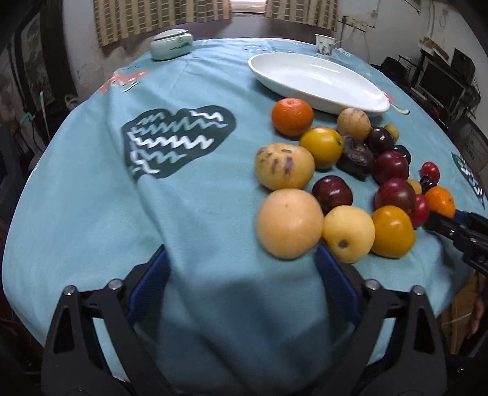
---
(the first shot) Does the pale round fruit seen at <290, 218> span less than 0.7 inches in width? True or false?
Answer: False
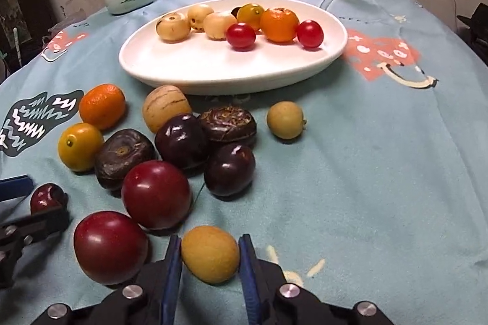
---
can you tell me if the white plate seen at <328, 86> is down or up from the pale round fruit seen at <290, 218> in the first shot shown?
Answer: up
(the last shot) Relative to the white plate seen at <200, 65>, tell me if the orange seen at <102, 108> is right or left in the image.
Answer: left
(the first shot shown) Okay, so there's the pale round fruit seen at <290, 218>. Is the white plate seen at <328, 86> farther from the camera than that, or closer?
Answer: farther
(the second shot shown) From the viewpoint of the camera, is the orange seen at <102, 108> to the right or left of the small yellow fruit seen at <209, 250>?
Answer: left
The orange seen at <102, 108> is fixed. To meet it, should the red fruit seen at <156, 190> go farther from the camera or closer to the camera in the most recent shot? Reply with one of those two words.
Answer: farther
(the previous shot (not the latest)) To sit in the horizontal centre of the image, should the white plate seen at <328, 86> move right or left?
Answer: left
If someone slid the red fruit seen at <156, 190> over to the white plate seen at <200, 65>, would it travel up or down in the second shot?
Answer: up
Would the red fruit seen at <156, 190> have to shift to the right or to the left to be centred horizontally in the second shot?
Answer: right
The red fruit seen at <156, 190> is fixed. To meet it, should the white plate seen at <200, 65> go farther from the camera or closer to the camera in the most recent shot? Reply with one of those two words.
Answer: closer
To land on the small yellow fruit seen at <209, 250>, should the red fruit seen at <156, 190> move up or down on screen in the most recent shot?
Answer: down
